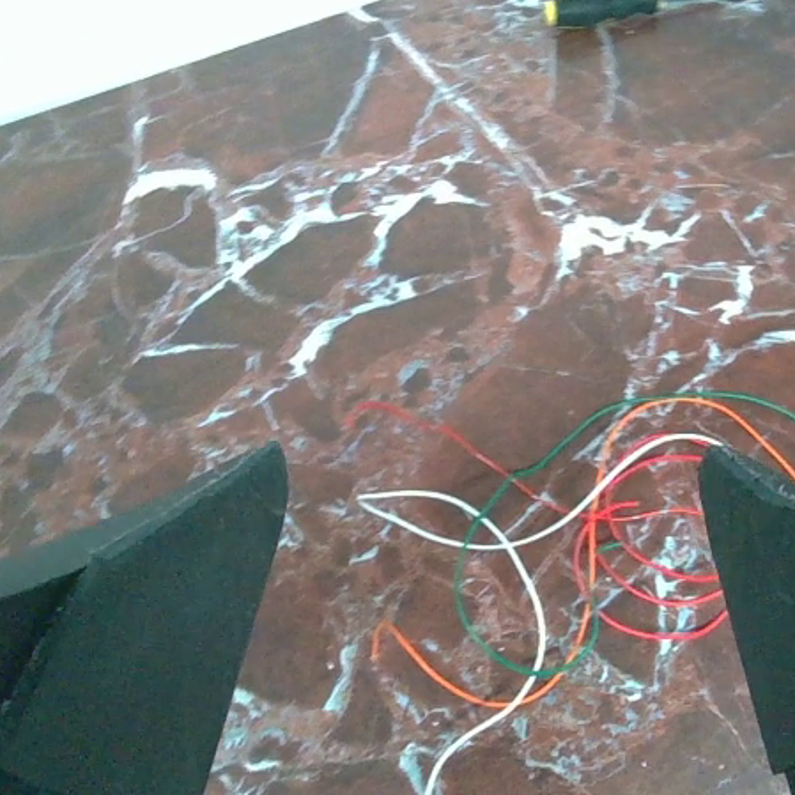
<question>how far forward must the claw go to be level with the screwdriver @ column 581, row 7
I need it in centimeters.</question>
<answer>about 42.6 centimeters</answer>
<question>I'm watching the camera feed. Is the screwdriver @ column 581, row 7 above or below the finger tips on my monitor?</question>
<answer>above</answer>
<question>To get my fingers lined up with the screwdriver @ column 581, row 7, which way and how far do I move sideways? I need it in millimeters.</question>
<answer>68 millimeters to the right</answer>
